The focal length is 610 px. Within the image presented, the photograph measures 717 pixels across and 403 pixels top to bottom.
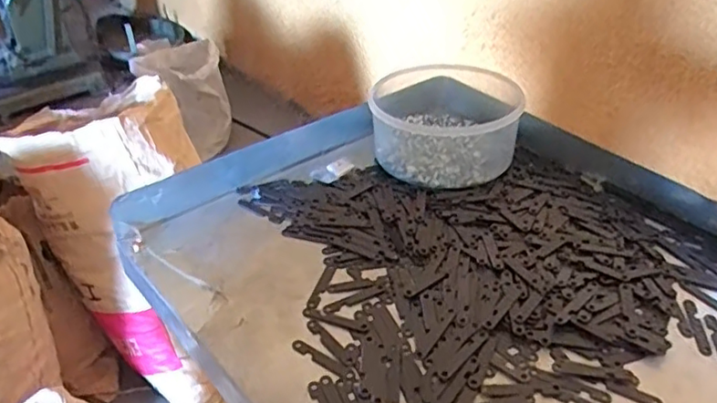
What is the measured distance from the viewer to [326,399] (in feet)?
1.279

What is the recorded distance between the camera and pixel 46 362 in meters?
1.151

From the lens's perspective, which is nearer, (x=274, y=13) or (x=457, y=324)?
(x=457, y=324)

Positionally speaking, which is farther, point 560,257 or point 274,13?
point 274,13

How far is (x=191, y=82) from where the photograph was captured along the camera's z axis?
2.164m

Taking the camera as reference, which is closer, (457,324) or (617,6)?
(457,324)

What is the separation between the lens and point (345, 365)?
409 millimetres

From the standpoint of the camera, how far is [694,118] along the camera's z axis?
125.7 centimetres

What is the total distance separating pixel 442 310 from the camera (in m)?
0.446

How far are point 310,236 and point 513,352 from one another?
201mm

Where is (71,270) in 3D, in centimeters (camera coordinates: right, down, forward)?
(-59.8, 14.4, 126.8)

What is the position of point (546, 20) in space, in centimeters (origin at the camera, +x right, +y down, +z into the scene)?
(45.6, -43.9, 147.2)

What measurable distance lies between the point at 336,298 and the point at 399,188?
157 mm

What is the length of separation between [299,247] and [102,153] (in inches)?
30.22

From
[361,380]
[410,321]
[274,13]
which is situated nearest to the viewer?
[361,380]

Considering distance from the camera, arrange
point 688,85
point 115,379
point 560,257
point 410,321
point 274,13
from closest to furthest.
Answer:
1. point 410,321
2. point 560,257
3. point 688,85
4. point 115,379
5. point 274,13

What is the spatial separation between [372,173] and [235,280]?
0.191m

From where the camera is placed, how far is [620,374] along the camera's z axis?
1.322 ft

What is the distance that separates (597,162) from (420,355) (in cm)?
30.7

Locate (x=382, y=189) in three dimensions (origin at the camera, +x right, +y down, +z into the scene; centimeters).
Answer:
(2.3, -1.2, 58.1)

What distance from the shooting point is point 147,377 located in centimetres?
134.8

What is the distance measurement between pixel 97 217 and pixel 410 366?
37.57 inches

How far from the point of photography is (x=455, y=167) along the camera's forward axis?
1.962ft
